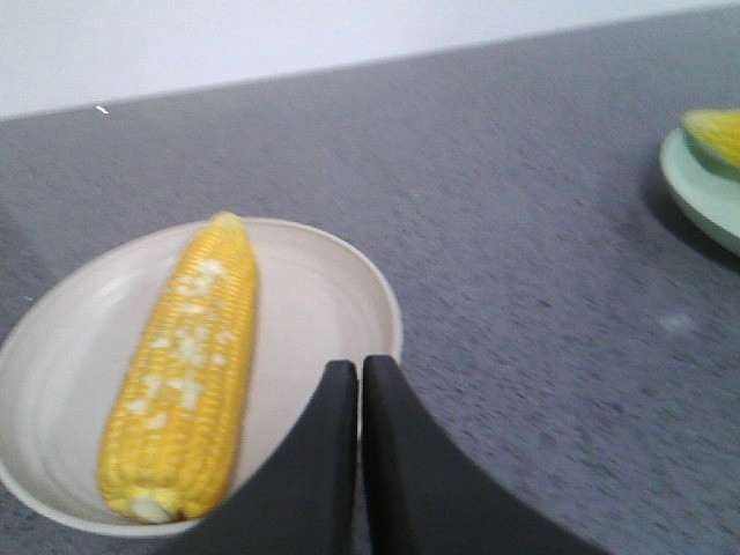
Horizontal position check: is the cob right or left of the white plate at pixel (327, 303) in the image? left
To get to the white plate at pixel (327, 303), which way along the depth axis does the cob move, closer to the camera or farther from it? farther
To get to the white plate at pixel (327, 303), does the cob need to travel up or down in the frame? up
